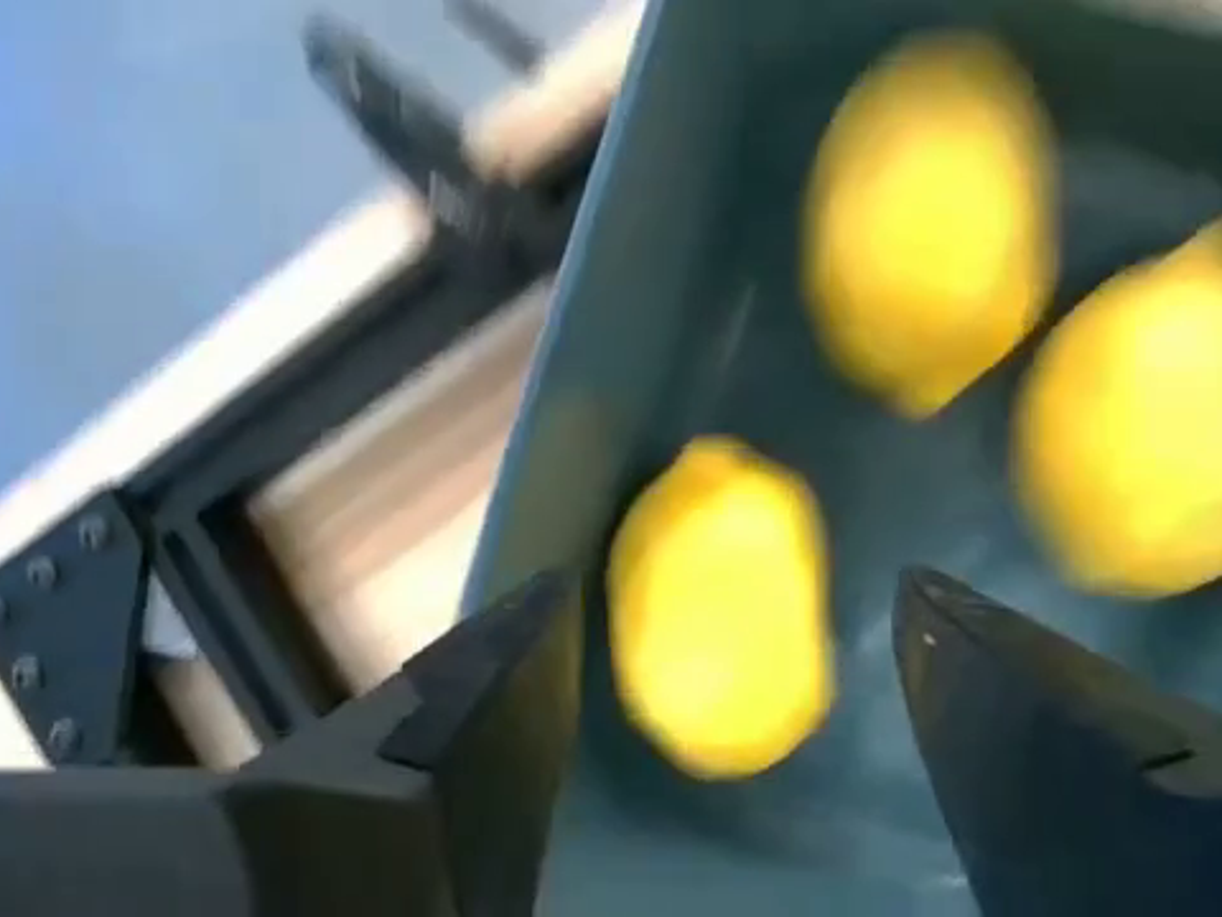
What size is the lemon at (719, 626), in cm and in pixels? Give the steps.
Physical span ≈ 7.1 cm
Edges: (707, 438), (730, 776)
Apparent span = sqrt((730 - 707)^2 + (776 - 438)^2) = 339 px
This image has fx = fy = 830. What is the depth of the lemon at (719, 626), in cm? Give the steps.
Distance from the camera = focal length * physical span / apparent span = 830 * 7.1 / 339 = 17.4 cm
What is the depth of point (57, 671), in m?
0.228
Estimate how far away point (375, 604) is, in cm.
23.1
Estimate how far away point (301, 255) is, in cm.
22.8
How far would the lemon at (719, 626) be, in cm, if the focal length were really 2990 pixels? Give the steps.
Distance from the camera = focal length * physical span / apparent span = 2990 * 7.1 / 339 = 62.6 cm
